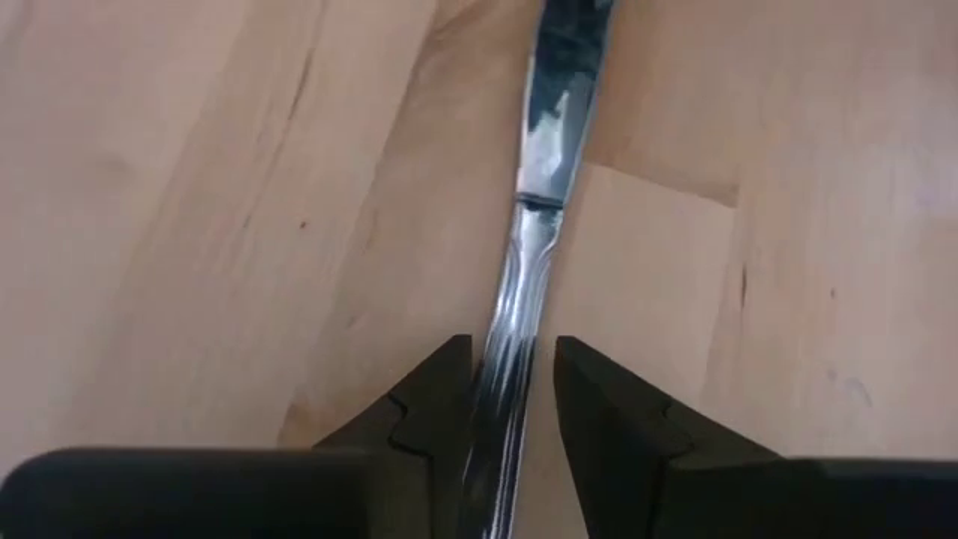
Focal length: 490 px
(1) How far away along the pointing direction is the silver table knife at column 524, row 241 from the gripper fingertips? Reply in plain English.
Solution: 0.016 metres from the fingertips.
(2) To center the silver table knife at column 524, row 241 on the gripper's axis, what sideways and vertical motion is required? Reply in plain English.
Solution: 0.001 metres to the right and 0.022 metres up should do it.
